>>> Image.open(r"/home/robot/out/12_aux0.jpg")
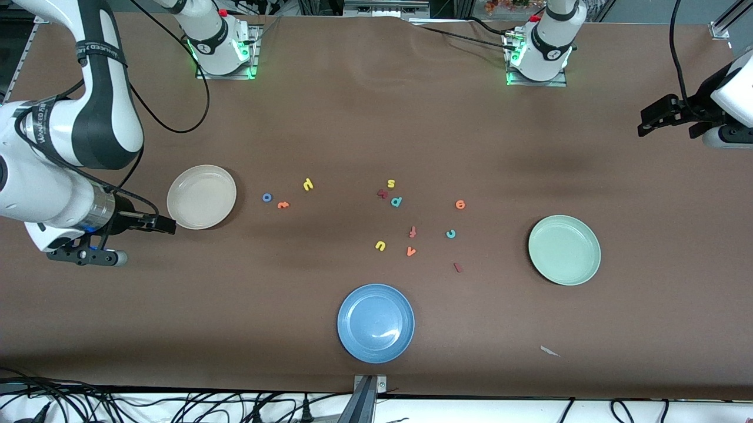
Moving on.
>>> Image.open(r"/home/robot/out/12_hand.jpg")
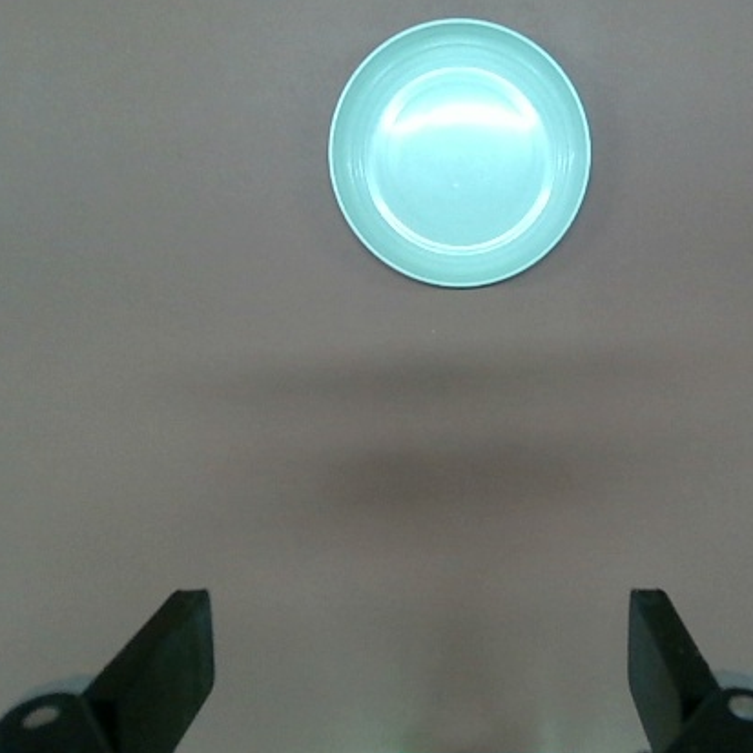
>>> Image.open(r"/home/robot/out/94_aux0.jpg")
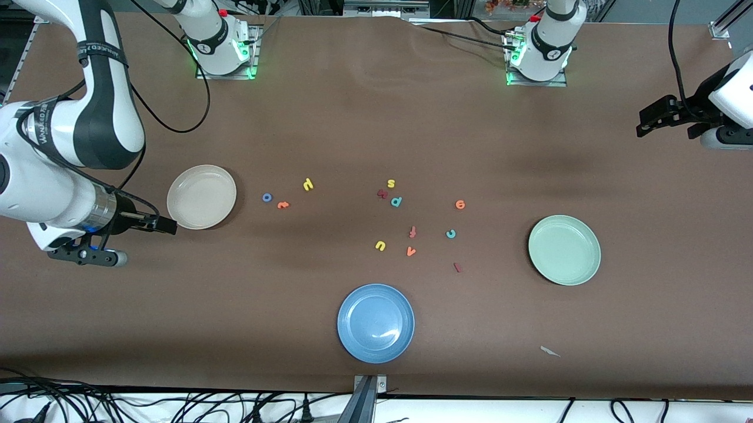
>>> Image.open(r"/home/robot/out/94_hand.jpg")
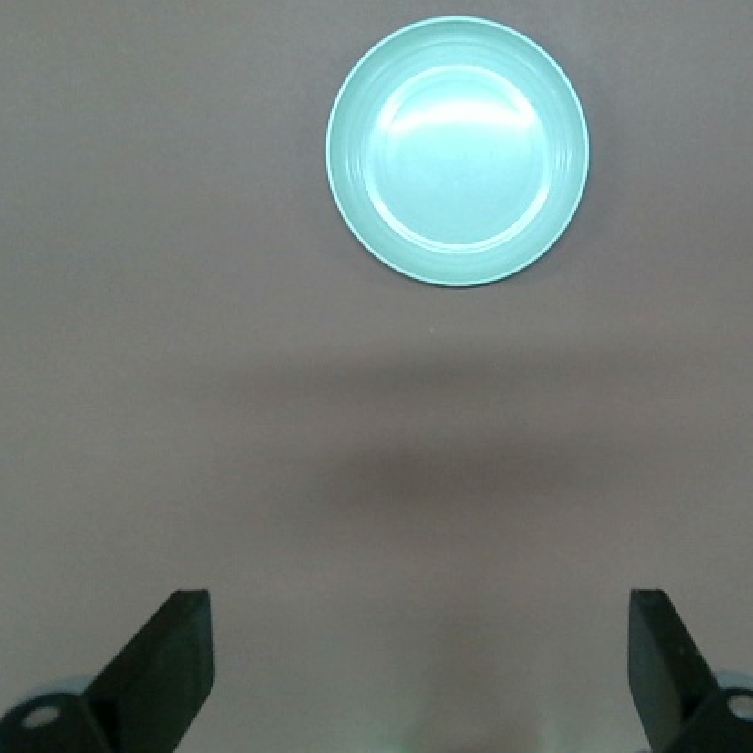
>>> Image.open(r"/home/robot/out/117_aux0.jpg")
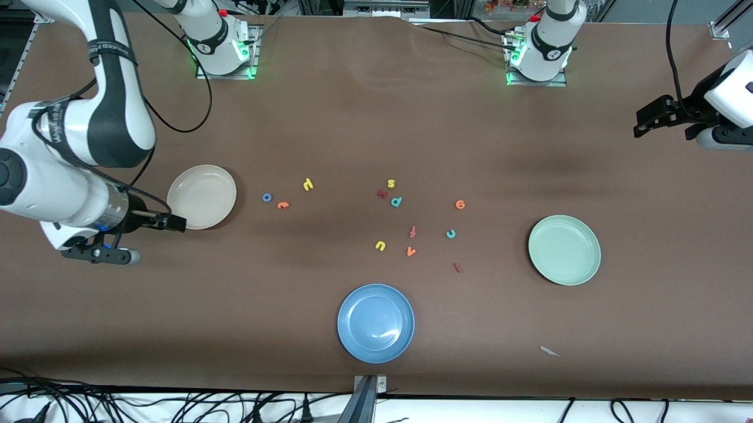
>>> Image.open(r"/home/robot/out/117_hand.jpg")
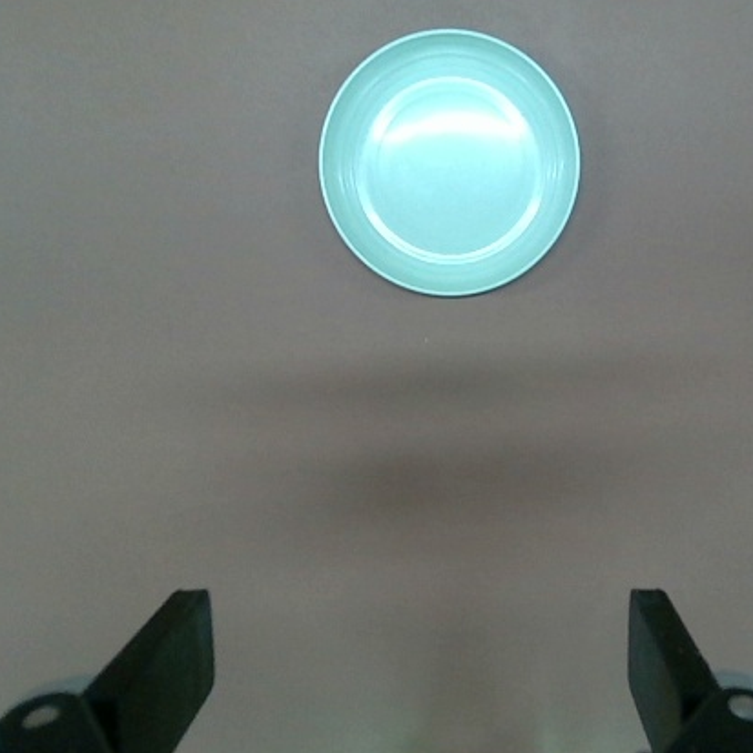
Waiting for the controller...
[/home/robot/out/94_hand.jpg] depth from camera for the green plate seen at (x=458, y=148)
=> approx. 54.4 cm
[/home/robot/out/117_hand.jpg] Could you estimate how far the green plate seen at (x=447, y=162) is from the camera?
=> approx. 54.9 cm
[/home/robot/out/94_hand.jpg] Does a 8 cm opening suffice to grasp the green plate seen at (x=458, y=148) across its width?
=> no
